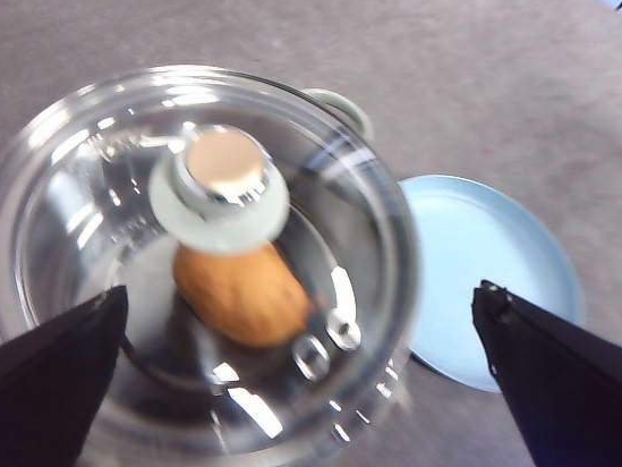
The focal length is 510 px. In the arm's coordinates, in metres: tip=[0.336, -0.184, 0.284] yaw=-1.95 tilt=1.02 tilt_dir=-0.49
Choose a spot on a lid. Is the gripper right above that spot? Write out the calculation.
Lid: at (66, 228)
Spot straight below the gripper: (251, 430)
Error right in the image ≈ -0.115 m
Error up in the image ≈ 0.113 m
Image right, in the arm's axes = (cos(yaw), sin(yaw)) = (cos(-1.95), sin(-1.95)) = (-0.370, -0.929)
Image up, in the arm's axes = (-sin(yaw), cos(yaw)) = (0.929, -0.370)
Move = error right × image right + error up × image up = -0.115 × (-0.370, -0.929) + 0.113 × (0.929, -0.370) = (0.148, 0.065) m
Goal = tip + move = (0.336, -0.184) + (0.148, 0.065) = (0.484, -0.119) m
Distance to move = √(0.148² + 0.065²) = 0.162 m
Lined up (within 0.02 m)? 0.162 ≥ 0.02, so no
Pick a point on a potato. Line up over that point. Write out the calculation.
Potato: at (245, 296)
Spot straight below the gripper: (251, 430)
Error right in the image ≈ -0.006 m
Error up in the image ≈ 0.082 m
Image right, in the arm's axes = (cos(yaw), sin(yaw)) = (cos(-1.95), sin(-1.95)) = (-0.370, -0.929)
Image up, in the arm's axes = (-sin(yaw), cos(yaw)) = (0.929, -0.370)
Move = error right × image right + error up × image up = -0.006 × (-0.370, -0.929) + 0.082 × (0.929, -0.370) = (0.078, -0.025) m
Goal = tip + move = (0.336, -0.184) + (0.078, -0.025) = (0.414, -0.209) m
Distance to move = √(0.078² + (-0.025)²) = 0.082 m
Lined up to begin with (within 0.02 m)? 0.082 ≥ 0.02, so no
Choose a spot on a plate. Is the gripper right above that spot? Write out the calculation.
Plate: at (477, 234)
Spot straight below the gripper: (251, 430)
Error right in the image ≈ 0.218 m
Error up in the image ≈ 0.212 m
Image right, in the arm's axes = (cos(yaw), sin(yaw)) = (cos(-1.95), sin(-1.95)) = (-0.370, -0.929)
Image up, in the arm's axes = (-sin(yaw), cos(yaw)) = (0.929, -0.370)
Move = error right × image right + error up × image up = 0.218 × (-0.370, -0.929) + 0.212 × (0.929, -0.370) = (0.116, -0.281) m
Goal = tip + move = (0.336, -0.184) + (0.116, -0.281) = (0.452, -0.465) m
Distance to move = √(0.116² + (-0.281)²) = 0.304 m
Lined up (within 0.02 m)? 0.304 ≥ 0.02, so no
